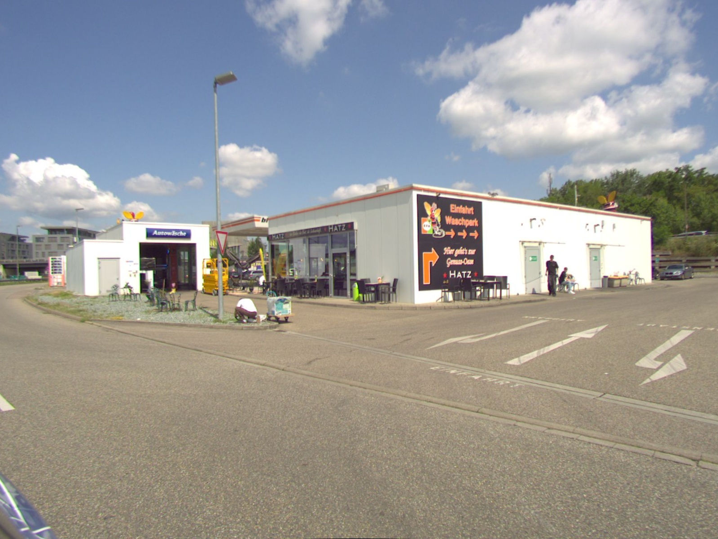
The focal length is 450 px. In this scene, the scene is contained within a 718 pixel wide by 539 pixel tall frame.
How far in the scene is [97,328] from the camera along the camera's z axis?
13290 millimetres

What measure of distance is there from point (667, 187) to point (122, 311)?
90594 mm

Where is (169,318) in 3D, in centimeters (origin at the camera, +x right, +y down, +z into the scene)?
(-620, 157, 1471)

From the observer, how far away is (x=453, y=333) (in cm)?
1057

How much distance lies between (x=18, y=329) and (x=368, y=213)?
12457 millimetres

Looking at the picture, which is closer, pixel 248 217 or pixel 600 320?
pixel 600 320

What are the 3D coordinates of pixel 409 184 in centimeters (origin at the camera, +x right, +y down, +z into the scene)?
(189, -308, 1681)

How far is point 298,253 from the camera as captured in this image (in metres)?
35.5

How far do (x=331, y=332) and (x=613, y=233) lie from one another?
22.8 m

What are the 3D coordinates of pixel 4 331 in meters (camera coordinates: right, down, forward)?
(-9.87, 1.68, 12.49)

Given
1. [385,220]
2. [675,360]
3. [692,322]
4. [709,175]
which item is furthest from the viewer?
[709,175]

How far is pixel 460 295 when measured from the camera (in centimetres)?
1831

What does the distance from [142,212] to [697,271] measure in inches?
2106

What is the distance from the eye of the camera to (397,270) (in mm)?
17475

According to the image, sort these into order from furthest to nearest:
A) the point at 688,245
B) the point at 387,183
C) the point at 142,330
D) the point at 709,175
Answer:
the point at 709,175
the point at 688,245
the point at 387,183
the point at 142,330

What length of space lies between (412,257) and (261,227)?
20282 millimetres

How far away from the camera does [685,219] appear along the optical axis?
63.9 metres

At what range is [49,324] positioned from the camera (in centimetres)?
1440

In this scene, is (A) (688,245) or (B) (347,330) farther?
(A) (688,245)

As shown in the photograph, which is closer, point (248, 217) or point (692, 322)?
point (692, 322)

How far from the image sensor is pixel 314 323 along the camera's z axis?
1344cm

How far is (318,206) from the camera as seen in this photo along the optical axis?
22.0m

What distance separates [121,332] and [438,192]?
12.0m
